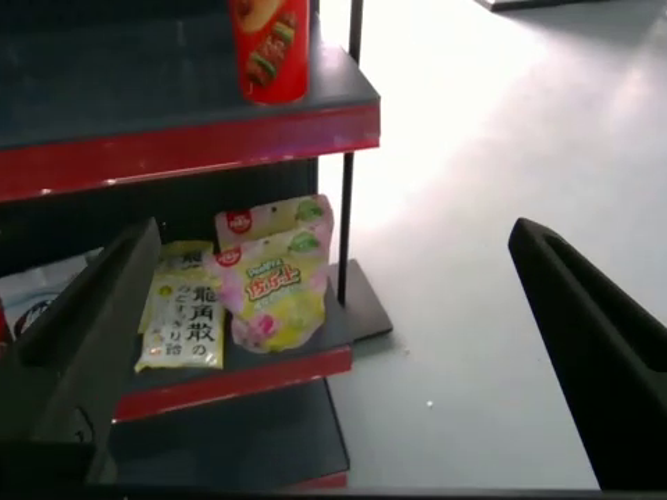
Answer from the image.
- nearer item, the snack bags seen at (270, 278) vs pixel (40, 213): The snack bags seen at (270, 278)
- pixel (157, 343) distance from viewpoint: 0.68 metres
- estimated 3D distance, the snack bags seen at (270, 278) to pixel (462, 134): 1.69 metres
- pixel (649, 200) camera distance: 1.91 metres
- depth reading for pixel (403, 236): 1.64 metres
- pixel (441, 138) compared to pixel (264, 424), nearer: Pixel (264, 424)
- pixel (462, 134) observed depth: 2.09 metres
